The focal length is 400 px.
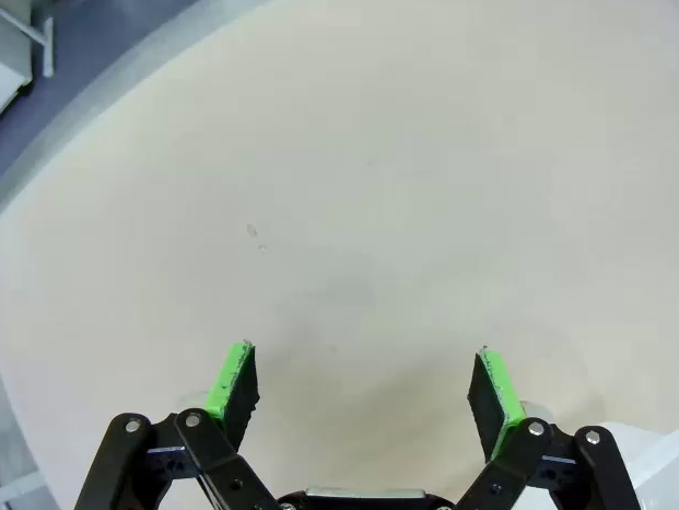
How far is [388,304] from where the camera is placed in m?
0.236

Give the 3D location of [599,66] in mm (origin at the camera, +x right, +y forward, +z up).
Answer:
(196, 230, 144)

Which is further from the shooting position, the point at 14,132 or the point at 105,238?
the point at 14,132

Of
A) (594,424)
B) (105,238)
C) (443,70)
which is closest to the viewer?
(594,424)

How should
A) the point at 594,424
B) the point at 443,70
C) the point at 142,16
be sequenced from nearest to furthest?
the point at 594,424
the point at 443,70
the point at 142,16

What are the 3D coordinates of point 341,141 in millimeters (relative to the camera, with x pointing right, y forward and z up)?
(1, 253, 74)

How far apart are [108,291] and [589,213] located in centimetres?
34.9

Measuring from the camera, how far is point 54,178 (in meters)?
0.295

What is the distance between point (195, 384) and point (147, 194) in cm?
14.4

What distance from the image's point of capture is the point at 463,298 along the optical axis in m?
0.230

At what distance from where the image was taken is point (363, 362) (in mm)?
235

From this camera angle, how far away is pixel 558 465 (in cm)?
8.1

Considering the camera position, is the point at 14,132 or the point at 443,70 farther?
the point at 14,132

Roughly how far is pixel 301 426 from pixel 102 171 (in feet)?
0.830

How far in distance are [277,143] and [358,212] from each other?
0.074 metres

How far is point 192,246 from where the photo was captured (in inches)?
10.30

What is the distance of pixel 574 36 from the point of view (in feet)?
0.773

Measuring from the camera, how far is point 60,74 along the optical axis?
41.36 inches

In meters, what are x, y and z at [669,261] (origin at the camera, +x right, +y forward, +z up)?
(0.230, 0.208, -0.003)

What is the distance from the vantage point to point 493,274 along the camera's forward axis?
228mm

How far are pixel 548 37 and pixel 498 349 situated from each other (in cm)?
23.1

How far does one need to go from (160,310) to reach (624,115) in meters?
0.366

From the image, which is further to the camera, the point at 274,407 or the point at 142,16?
the point at 142,16
